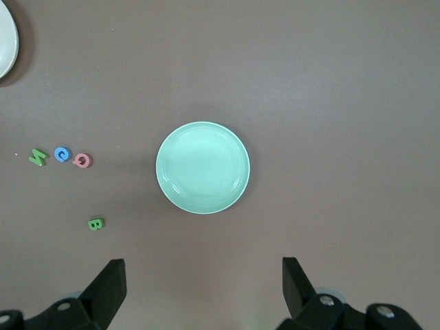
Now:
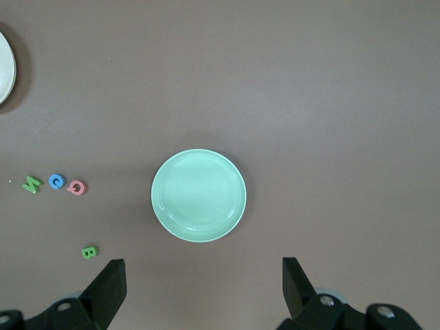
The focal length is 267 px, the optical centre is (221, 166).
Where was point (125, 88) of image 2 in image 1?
[129, 60]
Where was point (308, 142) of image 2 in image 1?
[311, 115]
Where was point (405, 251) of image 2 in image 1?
[404, 224]
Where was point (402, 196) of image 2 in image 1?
[404, 170]
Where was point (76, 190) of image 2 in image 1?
[82, 163]
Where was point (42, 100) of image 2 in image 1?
[46, 72]
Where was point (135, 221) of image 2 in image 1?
[140, 193]
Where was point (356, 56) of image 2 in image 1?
[362, 27]
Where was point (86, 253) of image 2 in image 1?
[93, 225]
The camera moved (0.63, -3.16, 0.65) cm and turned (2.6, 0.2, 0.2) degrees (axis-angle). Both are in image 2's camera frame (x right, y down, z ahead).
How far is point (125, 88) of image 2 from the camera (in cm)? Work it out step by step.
In image 1: (129, 60)
Lens distortion: small
Without the rotation = (129, 60) rotated by (-2.6, -0.2, -0.2) degrees = (129, 74)
Parallax in y = 74 − 88 = -14 px
Pixels from centre = 74 − 166 = -92 px
Depth = (focal length × move down − pixels from centre × move ahead) / parallax = (267 × (-3.16) − (-92) × 0.65) / (-14) = (-843.72 − (-59.8)) / (-14) = -783.92 / (-14) = 56.0 cm
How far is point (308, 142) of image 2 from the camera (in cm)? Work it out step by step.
In image 1: (311, 115)
Lens distortion: small
Without the rotation = (311, 115) rotated by (-2.6, -0.2, -0.2) degrees = (309, 127)
Parallax in y = 127 − 142 = -15 px
Pixels from centre = 127 − 166 = -39 px
Depth = (focal length × move down − pixels from centre × move ahead) / parallax = (267 × (-3.16) − (-39) × 0.65) / (-15) = (-843.72 − (-25.35)) / (-15) = -818.37 / (-15) = 54.6 cm
